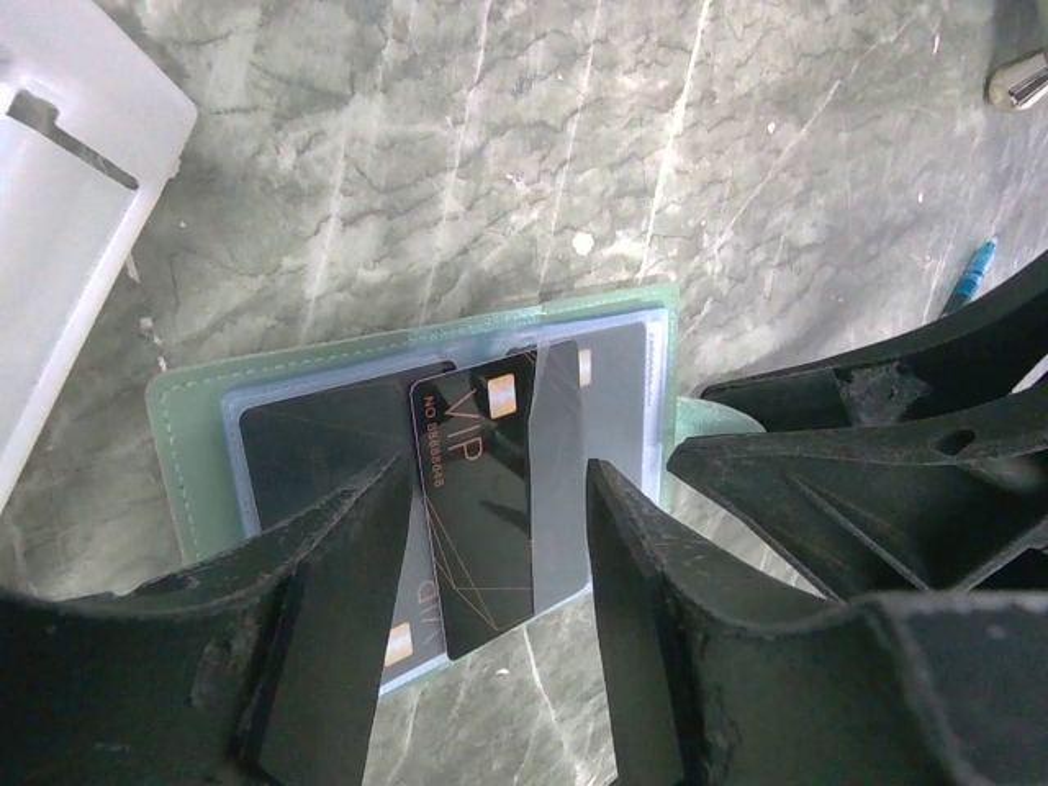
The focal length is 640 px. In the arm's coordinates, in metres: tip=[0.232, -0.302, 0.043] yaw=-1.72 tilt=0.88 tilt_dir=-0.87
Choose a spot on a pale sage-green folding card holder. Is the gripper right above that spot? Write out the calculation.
Pale sage-green folding card holder: pixel (180, 442)
Spot straight below the gripper: (458, 445)
Gap right in the picture: about -0.065 m
Gap up in the picture: about 0.013 m
Picture right, in the arm's axes = (cos(yaw), sin(yaw)) = (cos(-1.72), sin(-1.72)) = (-0.149, -0.989)
Picture up, in the arm's axes = (-sin(yaw), cos(yaw)) = (0.989, -0.149)
Move = gap right * picture right + gap up * picture up = -0.065 * (-0.149, -0.989) + 0.013 * (0.989, -0.149) = (0.023, 0.062) m
Goal = tip + move = (0.232, -0.302) + (0.023, 0.062) = (0.255, -0.240) m
Length of the move = sqrt(0.023^2 + 0.062^2) = 0.066 m
Lined up (within 0.02 m)? 0.066 >= 0.02, so no
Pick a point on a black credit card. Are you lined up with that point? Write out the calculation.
Black credit card: pixel (483, 508)
Spot straight below the gripper: (458, 445)
Gap right in the picture: about 0.009 m
Gap up in the picture: about -0.021 m
Picture right, in the arm's axes = (cos(yaw), sin(yaw)) = (cos(-1.72), sin(-1.72)) = (-0.149, -0.989)
Picture up, in the arm's axes = (-sin(yaw), cos(yaw)) = (0.989, -0.149)
Move = gap right * picture right + gap up * picture up = 0.009 * (-0.149, -0.989) + (-0.021) * (0.989, -0.149) = (-0.022, -0.006) m
Goal = tip + move = (0.232, -0.302) + (-0.022, -0.006) = (0.210, -0.308) m
Length of the move = sqrt((-0.022)^2 + (-0.006)^2) = 0.023 m
Lined up (within 0.02 m)? 0.023 >= 0.02, so no
